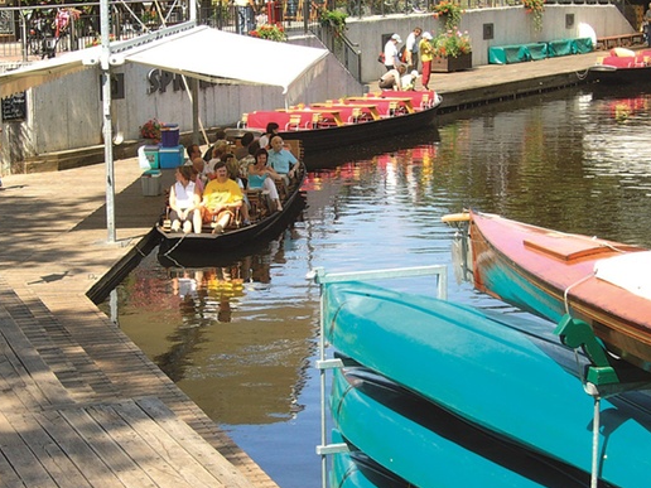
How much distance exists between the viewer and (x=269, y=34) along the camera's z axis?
3106 centimetres

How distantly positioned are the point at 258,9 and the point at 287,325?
19.0 metres

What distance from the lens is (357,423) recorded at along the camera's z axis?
282 inches

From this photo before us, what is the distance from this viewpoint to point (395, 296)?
7.32 metres

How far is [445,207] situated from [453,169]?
4.14 metres

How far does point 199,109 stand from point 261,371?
15795mm

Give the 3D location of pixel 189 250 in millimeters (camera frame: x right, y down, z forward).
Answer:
(-1758, 82, 18524)

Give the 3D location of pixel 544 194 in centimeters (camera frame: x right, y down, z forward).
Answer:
(361, -81, 2385)

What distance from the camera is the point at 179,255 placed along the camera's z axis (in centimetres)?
1852

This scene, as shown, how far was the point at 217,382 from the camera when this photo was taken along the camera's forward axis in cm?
1335

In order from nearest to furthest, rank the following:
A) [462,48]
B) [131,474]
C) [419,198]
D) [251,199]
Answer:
1. [131,474]
2. [251,199]
3. [419,198]
4. [462,48]

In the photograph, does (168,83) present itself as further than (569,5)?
No

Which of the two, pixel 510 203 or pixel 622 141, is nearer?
pixel 510 203

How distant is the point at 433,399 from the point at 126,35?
21.7 meters

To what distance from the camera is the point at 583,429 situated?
5.64 m

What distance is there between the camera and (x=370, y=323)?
278 inches

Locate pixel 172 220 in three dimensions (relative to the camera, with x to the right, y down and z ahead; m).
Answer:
(-2.00, -0.31, 18.67)

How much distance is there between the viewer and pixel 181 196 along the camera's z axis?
1853cm

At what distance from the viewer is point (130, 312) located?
51.9 feet

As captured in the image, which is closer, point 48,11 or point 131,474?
point 131,474

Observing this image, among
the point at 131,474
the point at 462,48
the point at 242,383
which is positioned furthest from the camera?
the point at 462,48

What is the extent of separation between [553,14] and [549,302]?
43.2 metres

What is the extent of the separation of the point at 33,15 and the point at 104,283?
431 inches
